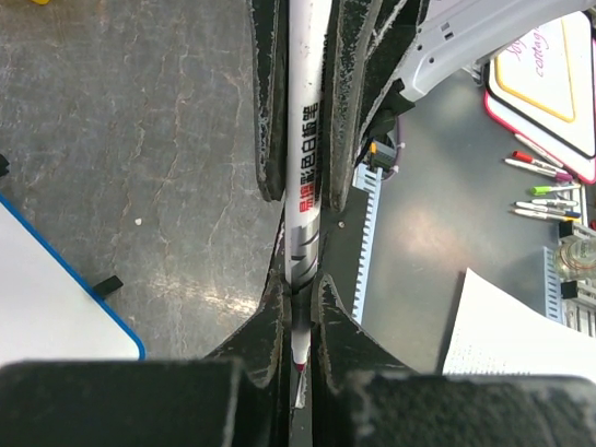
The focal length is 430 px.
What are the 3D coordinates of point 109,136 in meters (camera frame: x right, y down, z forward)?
(-0.201, -0.094, 0.462)

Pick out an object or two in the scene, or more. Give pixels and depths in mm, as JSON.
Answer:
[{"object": "marker", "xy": [307, 127], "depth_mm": 108}]

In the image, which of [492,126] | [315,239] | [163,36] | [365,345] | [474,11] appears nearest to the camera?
[365,345]

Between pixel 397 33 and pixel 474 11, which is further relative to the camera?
pixel 474 11

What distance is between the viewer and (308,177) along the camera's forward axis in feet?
0.377

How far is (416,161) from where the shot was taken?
64.7cm

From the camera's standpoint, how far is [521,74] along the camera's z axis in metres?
0.805

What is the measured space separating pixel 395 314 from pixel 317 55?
1.609ft

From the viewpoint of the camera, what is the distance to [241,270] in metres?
0.482

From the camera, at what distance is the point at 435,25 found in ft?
1.391

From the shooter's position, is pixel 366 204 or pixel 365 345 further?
pixel 366 204

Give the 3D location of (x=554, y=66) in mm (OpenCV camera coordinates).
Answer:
(532, -326, 868)

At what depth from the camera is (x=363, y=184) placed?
0.589 m

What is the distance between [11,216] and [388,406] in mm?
431

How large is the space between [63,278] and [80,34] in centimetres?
28.0

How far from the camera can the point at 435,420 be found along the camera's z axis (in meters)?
0.031

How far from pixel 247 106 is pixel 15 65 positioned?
24.9 centimetres

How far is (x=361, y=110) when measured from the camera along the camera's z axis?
135mm
